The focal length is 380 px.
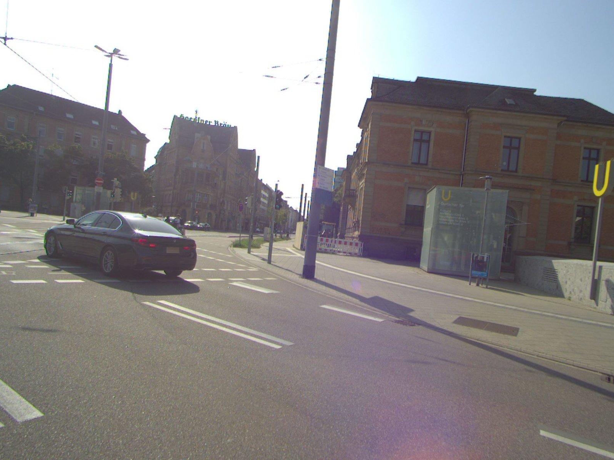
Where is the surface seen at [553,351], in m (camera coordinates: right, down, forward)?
(4.40, 2.09, 6.57)

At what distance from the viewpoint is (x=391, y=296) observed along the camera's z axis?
420 inches

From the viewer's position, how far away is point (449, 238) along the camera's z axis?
1834 cm

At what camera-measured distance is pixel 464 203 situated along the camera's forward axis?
18268 mm

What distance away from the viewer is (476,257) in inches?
582

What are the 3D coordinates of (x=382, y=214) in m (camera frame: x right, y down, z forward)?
(5.46, -1.09, 27.30)

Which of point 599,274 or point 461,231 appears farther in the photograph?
point 461,231

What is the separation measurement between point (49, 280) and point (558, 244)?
30.2 m

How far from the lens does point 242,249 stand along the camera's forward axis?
24955 millimetres

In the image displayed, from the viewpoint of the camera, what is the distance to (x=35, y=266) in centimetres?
898

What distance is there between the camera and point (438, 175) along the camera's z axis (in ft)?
88.9

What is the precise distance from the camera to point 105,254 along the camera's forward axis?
8.90 metres

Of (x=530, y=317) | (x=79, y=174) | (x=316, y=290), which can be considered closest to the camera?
(x=530, y=317)

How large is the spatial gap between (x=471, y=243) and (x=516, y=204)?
10735mm

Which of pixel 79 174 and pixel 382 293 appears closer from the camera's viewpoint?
pixel 382 293

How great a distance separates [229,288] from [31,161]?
7062 centimetres

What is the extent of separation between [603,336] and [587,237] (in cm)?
2584

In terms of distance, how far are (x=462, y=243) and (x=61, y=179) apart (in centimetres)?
6462

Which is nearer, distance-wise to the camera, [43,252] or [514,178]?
[43,252]

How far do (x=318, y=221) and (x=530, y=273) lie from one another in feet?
33.6

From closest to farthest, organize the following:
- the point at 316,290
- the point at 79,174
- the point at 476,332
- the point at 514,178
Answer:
the point at 476,332, the point at 316,290, the point at 514,178, the point at 79,174

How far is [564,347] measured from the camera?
6887mm

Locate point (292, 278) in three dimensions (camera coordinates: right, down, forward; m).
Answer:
(-0.47, 1.59, 12.78)
